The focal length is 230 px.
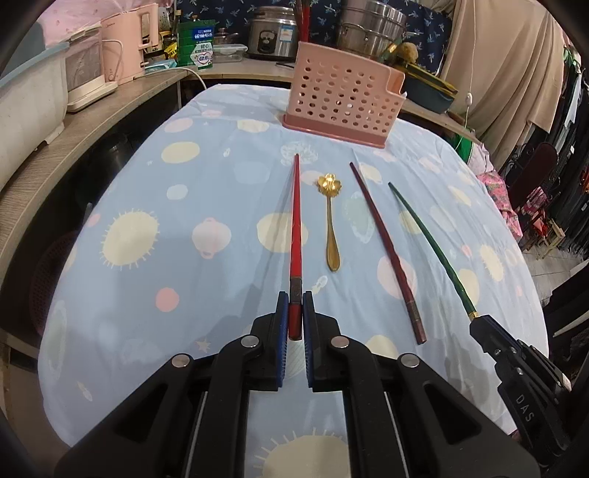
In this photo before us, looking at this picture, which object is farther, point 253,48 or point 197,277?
point 253,48

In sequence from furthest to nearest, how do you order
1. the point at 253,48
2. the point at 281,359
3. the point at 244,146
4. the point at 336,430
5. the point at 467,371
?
the point at 253,48
the point at 244,146
the point at 467,371
the point at 336,430
the point at 281,359

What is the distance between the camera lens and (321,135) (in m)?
0.337

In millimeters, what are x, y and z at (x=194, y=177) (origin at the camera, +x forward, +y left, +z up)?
(228, 111, 67)

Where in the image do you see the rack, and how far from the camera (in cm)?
(341,100), 29.3 cm

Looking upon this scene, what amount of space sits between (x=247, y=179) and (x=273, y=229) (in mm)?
73

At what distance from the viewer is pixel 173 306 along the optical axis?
14.5cm

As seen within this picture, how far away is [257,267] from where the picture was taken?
0.179 m

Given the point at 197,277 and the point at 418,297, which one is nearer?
the point at 197,277

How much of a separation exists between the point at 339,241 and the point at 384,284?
5.8 centimetres

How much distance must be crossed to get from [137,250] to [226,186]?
11.2 cm

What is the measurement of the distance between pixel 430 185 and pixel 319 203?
8.32 inches

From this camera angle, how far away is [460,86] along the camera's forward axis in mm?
760

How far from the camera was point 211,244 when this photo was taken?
0.601 ft

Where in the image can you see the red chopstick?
(295, 220)

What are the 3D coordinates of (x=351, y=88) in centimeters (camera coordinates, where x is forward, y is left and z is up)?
(27.5, -8.3, 22.4)

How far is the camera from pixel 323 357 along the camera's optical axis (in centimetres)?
7.0

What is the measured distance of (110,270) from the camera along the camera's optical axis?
147mm

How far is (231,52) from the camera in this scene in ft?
1.938
